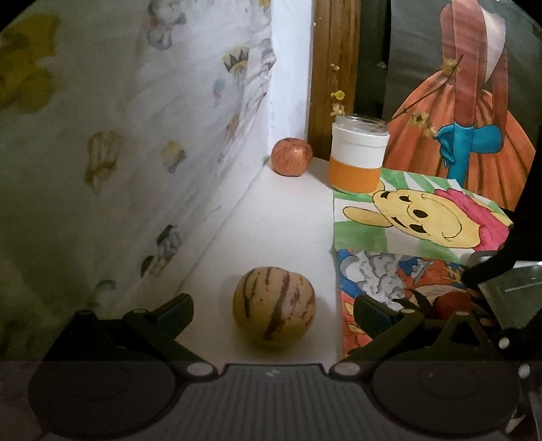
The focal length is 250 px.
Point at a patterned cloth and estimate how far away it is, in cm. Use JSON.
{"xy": [119, 153], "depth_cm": 8.1}
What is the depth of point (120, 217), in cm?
9.1
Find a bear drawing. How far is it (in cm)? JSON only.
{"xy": [420, 217], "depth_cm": 30.9}
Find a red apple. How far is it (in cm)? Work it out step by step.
Position in the image: (291, 157)
Endpoints: (271, 150), (310, 163)
Span in the image = √((310 - 271)² + (163 - 150)²) = 41 px
Real span ≈ 6.2 cm
Distance = focal length × real span / span in the image = 250 × 6.2 / 41 = 37.8 cm
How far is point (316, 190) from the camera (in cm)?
35.4
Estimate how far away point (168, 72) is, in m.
0.105
